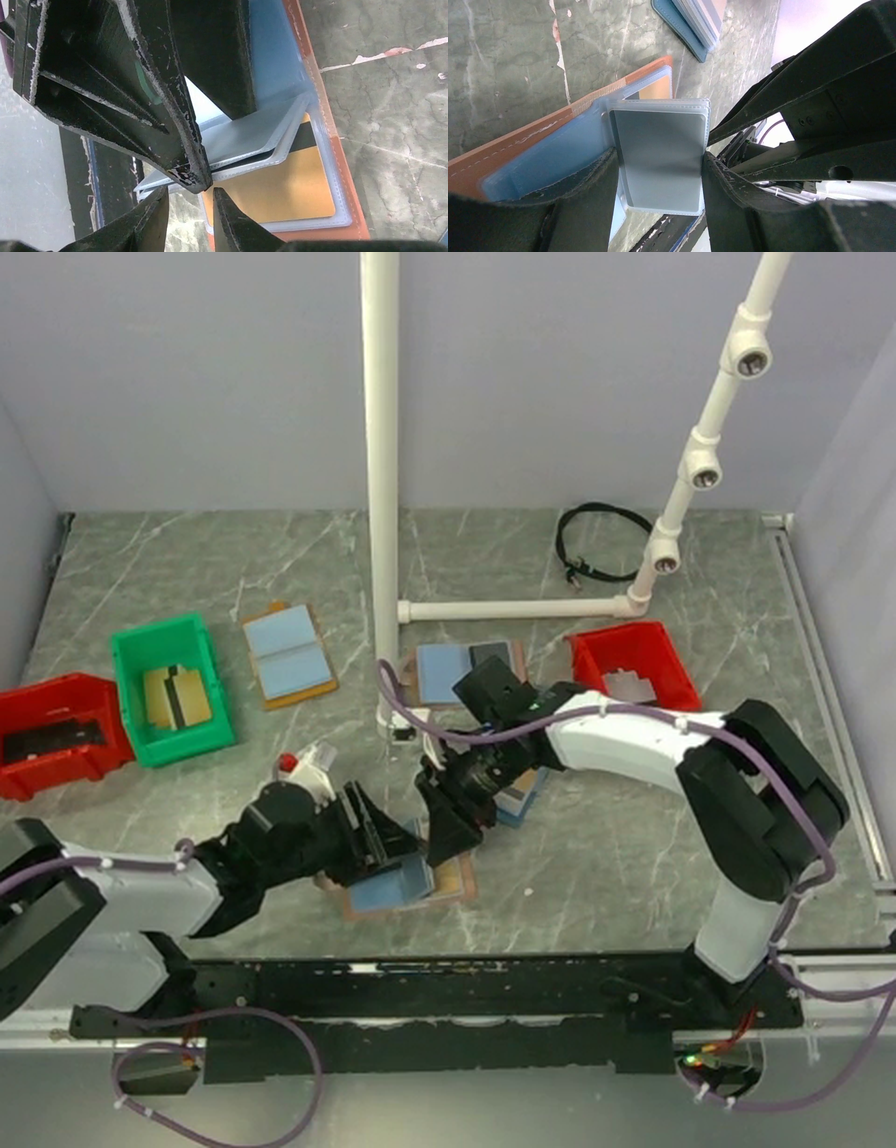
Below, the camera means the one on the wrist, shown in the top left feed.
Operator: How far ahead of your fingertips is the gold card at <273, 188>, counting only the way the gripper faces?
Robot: 1.2 centimeters more.
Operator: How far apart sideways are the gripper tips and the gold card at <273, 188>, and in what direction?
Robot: Around 4.7 centimeters to the right.
